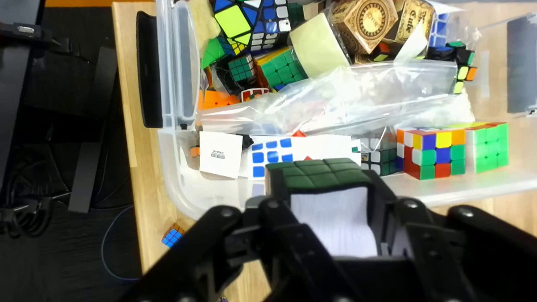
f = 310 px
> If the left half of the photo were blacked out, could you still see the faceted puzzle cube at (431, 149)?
Yes.
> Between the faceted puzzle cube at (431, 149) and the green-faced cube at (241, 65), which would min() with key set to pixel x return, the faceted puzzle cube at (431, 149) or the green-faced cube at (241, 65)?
The green-faced cube.
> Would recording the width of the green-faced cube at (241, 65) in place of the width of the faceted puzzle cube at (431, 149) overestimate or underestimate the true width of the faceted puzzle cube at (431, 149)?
Underestimate.
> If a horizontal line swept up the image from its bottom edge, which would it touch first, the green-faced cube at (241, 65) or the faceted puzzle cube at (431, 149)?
The faceted puzzle cube.
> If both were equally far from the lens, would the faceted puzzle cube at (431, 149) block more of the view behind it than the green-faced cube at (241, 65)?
Yes.
